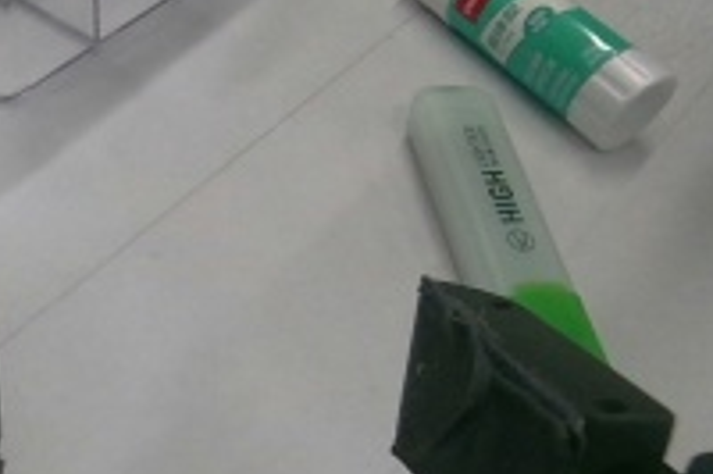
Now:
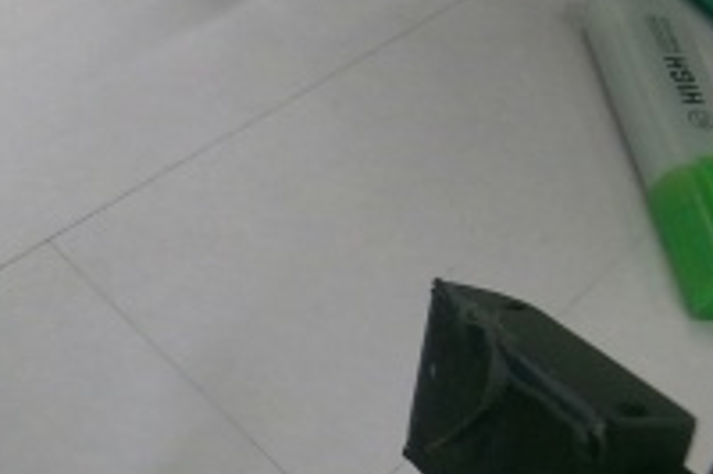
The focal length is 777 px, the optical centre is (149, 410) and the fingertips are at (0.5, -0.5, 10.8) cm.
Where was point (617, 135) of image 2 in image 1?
[448, 252]
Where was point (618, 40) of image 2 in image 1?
[439, 152]
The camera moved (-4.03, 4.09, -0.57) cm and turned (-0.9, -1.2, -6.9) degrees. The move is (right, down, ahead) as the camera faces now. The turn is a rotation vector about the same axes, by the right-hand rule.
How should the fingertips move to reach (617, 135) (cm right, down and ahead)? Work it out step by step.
Same point in image 1: (448, 252)
Lens distortion: small
Without the rotation = (448, 252) rotated by (0.9, 1.2, 6.9) degrees = (486, 276)
Shift in y = 276 − 135 = 141 px
Pixels from centre = 276 − 410 = -134 px
Depth = (focal length × move down − pixels from centre × move ahead) ÷ shift = (777 × 4.09 − (-134) × (-0.57)) ÷ 141 = (3177.93 − 76.38) ÷ 141 = 3101.55 ÷ 141 = 22.0 cm
Right of the camera ≈ 13.4 cm
Down from the camera ≈ -7.9 cm
Offset = (right, down, depth) − fingertips = (13.4, -7.9, 22.0) − (0.5, -0.5, 10.8) = (12.9, -7.4, 11.2) cm
Between the fingers? no
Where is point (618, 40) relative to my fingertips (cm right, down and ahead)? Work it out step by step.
Same point in image 1: (439, 152)
Lens distortion: small
Without the rotation = (439, 152) rotated by (0.9, 1.2, 6.9) degrees = (489, 174)
Shift in y = 174 − 40 = 134 px
Pixels from centre = 174 − 410 = -236 px
Depth = (focal length × move down − pixels from centre × move ahead) ÷ shift = (777 × 4.09 − (-236) × (-0.57)) ÷ 134 = (3177.93 − 134.52) ÷ 134 = 3043.41 ÷ 134 = 22.7 cm
Right of the camera ≈ 13.9 cm
Down from the camera ≈ -10.9 cm
Offset = (right, down, depth) − fingertips = (13.9, -10.9, 22.7) − (0.5, -0.5, 10.8) = (13.4, -10.4, 11.9) cm
Between the fingers? no
